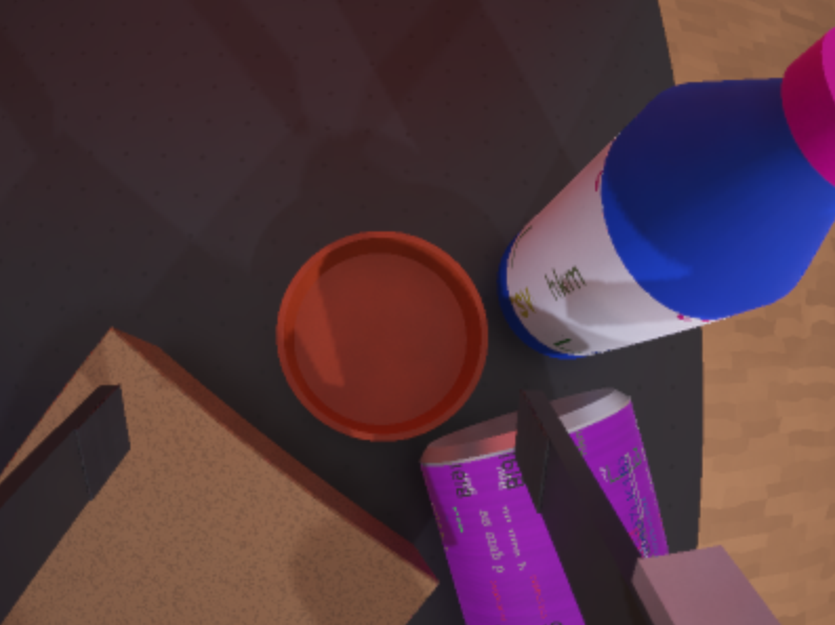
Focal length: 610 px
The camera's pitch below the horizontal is 77°.
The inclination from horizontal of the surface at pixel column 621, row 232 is 90°.
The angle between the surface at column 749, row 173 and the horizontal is 63°.
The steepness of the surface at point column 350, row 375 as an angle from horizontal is 0°.
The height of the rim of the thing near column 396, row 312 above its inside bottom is 1 cm.
